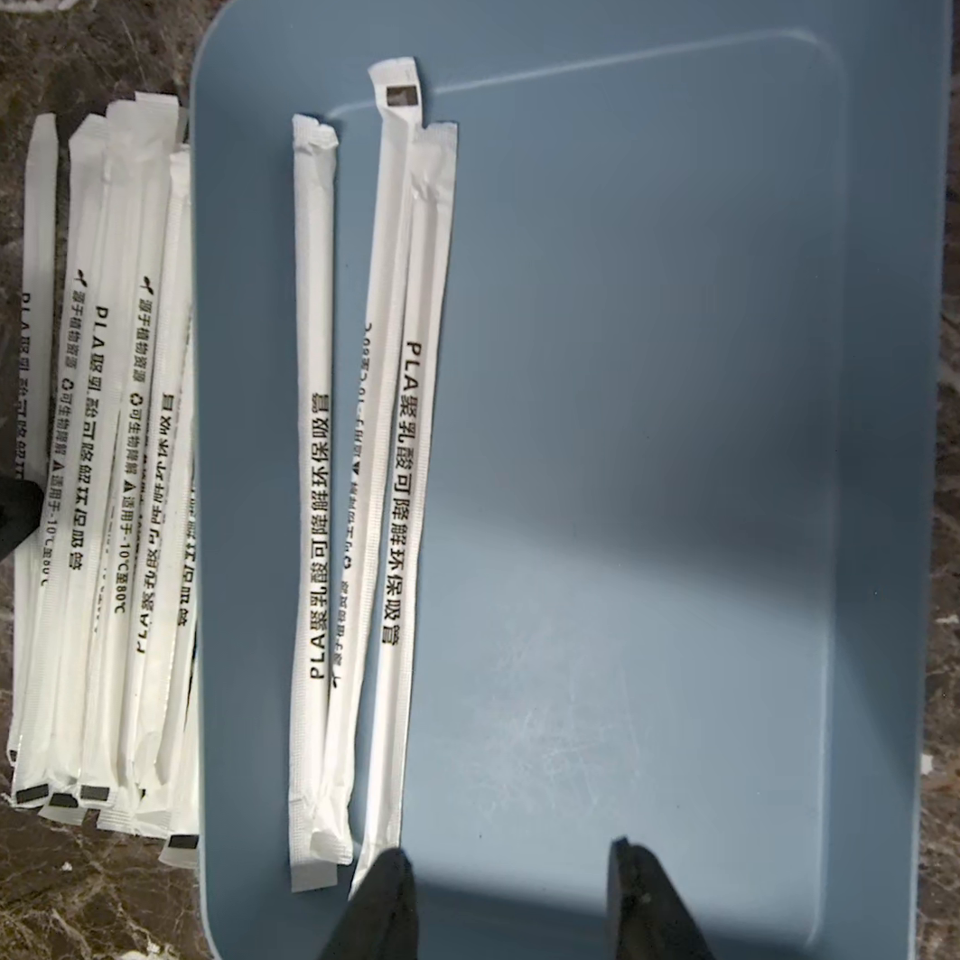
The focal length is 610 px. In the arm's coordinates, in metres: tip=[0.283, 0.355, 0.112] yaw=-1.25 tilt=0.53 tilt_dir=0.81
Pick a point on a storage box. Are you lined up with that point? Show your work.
Storage box: pixel (680, 437)
Going straight down, the gripper lands at: (590, 704)
Error right in the picture ≈ 0.026 m
Error up in the picture ≈ 0.075 m
Picture right, in the arm's axes = (cos(yaw), sin(yaw)) = (cos(-1.25), sin(-1.25)) = (0.315, -0.949)
Picture up, in the arm's axes = (-sin(yaw), cos(yaw)) = (0.949, 0.315)
Move = error right × picture right + error up × picture up = 0.026 × (0.315, -0.949) + 0.075 × (0.949, 0.315) = (0.079, -0.001) m
New position = tip + move = (0.283, 0.355) + (0.079, -0.001) = (0.362, 0.354) m
Length of the move = √(0.079² + (-0.001)²) = 0.079 m
Lined up (within 0.02 m)? 0.079 ≥ 0.02, so no
